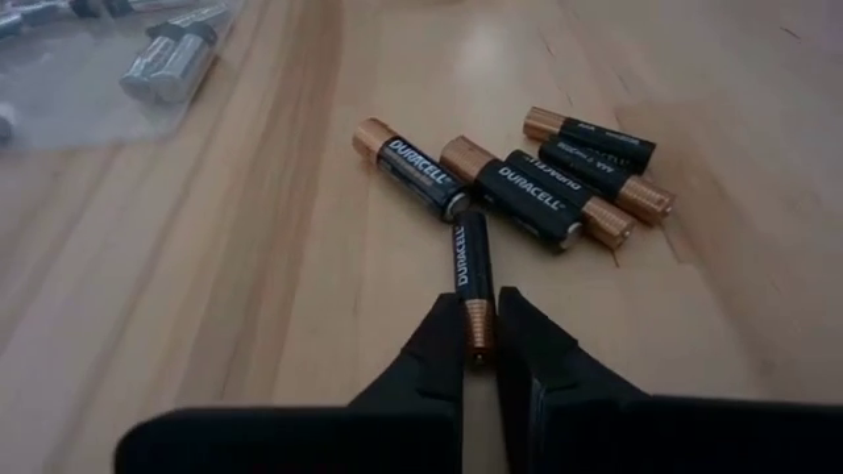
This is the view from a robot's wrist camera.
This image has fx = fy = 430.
Suppose I mirror this picture across its vertical axis. Would the small copper-coloured battery @ (610, 224) then appear on the left or right?

Left.

Reading this photo right to left, which comes first, the black-and-copper battery @ (382, 145) or the small copper-coloured battery @ (610, 224)?

The small copper-coloured battery.

